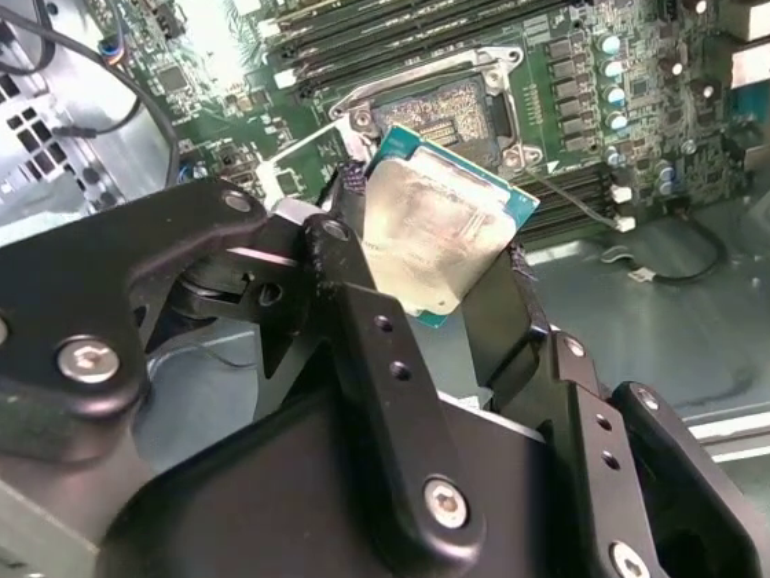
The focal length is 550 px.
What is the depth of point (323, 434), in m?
0.07
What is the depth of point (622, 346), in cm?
26.2
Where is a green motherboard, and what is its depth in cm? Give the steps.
Location: (579, 65)
Edge pixels: (150, 90), (766, 90)
Size in pixels = 766 - 150 = 616 px
True size ≈ 31.0 cm
Depth = focal length × true size / size in pixels = 550 × 31.0 / 616 = 27.7 cm
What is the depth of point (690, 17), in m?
0.26
